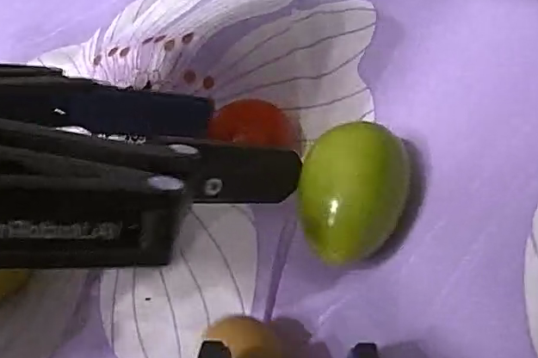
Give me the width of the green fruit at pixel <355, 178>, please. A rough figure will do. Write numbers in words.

thirty-one millimetres

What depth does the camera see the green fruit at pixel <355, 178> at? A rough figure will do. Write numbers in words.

one hundred forty-two millimetres

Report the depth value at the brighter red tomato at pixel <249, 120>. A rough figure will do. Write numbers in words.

one hundred eighty-three millimetres

